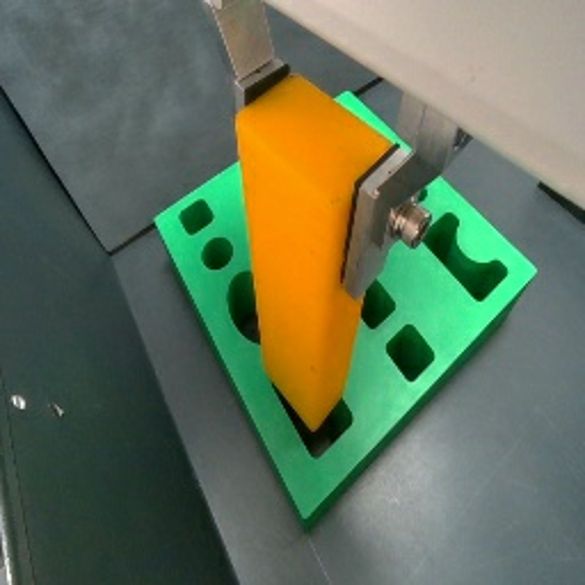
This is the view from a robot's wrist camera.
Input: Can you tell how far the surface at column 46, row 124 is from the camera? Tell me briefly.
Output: Measured from the camera, the surface at column 46, row 124 is 33.6 centimeters away.
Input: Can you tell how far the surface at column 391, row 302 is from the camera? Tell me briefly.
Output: Measured from the camera, the surface at column 391, row 302 is 27.8 centimeters away.
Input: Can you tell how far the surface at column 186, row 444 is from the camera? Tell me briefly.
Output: Measured from the camera, the surface at column 186, row 444 is 28.6 centimeters away.
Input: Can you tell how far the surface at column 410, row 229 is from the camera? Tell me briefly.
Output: Measured from the camera, the surface at column 410, row 229 is 10.6 centimeters away.
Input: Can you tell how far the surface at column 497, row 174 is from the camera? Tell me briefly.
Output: Measured from the camera, the surface at column 497, row 174 is 39.2 centimeters away.
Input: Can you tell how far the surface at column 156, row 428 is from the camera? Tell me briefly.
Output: Measured from the camera, the surface at column 156, row 428 is 26.7 centimeters away.
